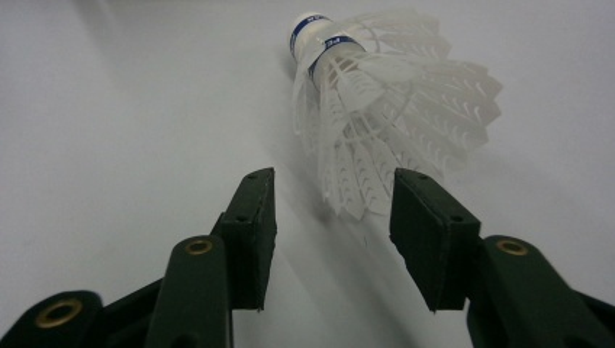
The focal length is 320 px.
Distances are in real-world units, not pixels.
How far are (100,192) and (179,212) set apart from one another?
3.4cm

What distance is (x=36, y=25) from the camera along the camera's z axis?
0.176 metres

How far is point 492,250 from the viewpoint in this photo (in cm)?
6.3

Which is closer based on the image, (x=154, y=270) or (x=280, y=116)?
(x=154, y=270)

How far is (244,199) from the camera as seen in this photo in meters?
0.079

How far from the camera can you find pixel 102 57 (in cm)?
16.5

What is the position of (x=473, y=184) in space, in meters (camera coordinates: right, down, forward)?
(0.071, 0.005, 0.134)

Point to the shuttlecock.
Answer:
(385, 109)

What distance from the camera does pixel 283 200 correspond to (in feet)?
0.416

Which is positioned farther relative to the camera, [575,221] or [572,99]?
[572,99]

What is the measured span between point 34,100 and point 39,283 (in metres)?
0.091

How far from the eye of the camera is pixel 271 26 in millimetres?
185

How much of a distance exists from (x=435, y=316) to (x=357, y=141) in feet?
0.247

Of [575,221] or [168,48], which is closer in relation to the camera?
[575,221]

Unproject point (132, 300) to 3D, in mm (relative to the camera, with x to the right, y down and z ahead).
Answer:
(-34, 25, 61)

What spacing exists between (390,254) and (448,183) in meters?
0.041

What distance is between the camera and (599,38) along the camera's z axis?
0.628 ft

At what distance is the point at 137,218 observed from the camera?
0.120m
